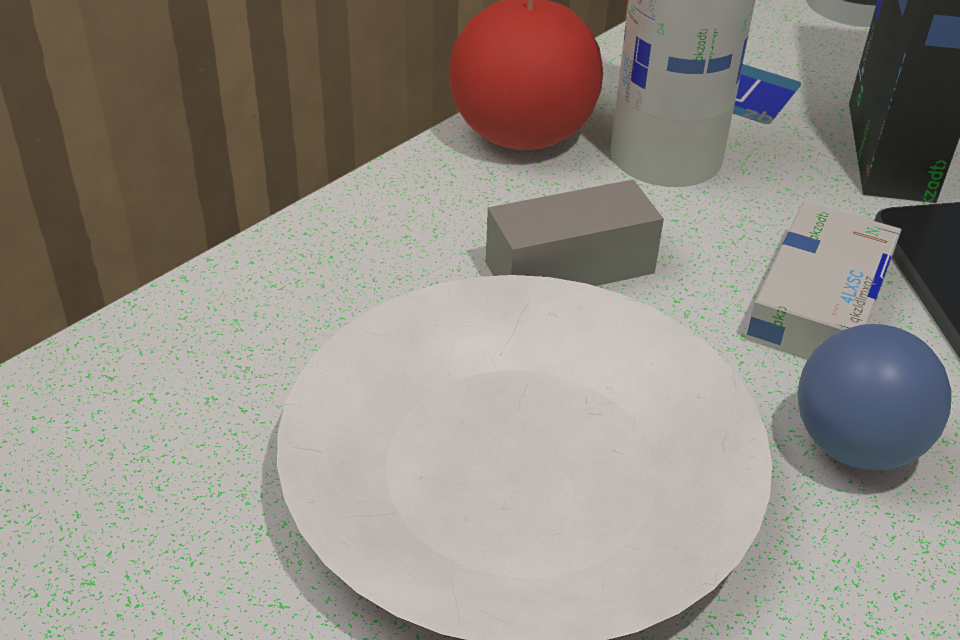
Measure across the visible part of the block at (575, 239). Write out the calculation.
Actual size ≈ 8.2 cm
Edge pixels: (486, 257), (662, 223)
Apparent size = √((662 − 486)² + (257 − 223)²) = 179 px
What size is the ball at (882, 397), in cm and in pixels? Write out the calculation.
Actual size ≈ 5.5 cm
Edge pixels: (798, 397), (950, 397)
Apparent size = 950 − 798 = 152 px
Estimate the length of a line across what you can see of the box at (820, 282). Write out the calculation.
Actual size ≈ 4.6 cm
Edge pixels: (772, 266), (875, 301)
Apparent size = √((875 − 772)² + (301 − 266)²) = 109 px
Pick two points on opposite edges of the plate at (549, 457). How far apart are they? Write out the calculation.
Actual size ≈ 18.4 cm
Edge pixels: (277, 457), (770, 457)
Apparent size = 770 − 277 = 493 px
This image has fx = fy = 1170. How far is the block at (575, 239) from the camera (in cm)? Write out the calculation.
Distance from the camera = focal length × actual size / apparent size = 1170 × 8.2 / 179 = 53.6 cm
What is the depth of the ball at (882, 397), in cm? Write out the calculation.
Distance from the camera = focal length × actual size / apparent size = 1170 × 5.5 / 152 = 42.3 cm
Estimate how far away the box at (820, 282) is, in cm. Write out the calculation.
Distance from the camera = focal length × actual size / apparent size = 1170 × 4.6 / 109 = 49.4 cm
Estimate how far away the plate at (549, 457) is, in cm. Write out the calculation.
Distance from the camera = focal length × actual size / apparent size = 1170 × 18.4 / 493 = 43.7 cm
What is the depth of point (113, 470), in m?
0.454
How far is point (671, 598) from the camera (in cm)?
39.2
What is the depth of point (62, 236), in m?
0.943
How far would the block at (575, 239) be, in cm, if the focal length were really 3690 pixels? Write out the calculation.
Distance from the camera = focal length × actual size / apparent size = 3690 × 8.2 / 179 = 169.0 cm
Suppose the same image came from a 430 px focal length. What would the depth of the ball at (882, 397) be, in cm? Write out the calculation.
Distance from the camera = focal length × actual size / apparent size = 430 × 5.5 / 152 = 15.6 cm
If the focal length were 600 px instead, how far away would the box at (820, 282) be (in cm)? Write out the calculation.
Distance from the camera = focal length × actual size / apparent size = 600 × 4.6 / 109 = 25.3 cm
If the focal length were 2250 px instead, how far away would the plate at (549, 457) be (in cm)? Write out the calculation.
Distance from the camera = focal length × actual size / apparent size = 2250 × 18.4 / 493 = 84.0 cm
